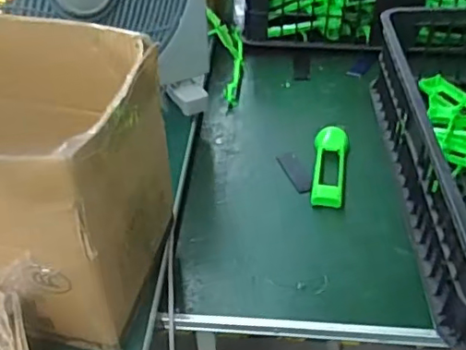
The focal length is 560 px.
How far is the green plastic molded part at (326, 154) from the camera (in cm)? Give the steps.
Edge pixels: (333, 125), (326, 208)
True span ≈ 12.4 cm
Span in pixels = √((333 - 326)² + (208 - 125)²) = 83 px
Distance from the camera = focal length × true span / span in pixels = 560 × 12.4 / 83 = 83.7 cm
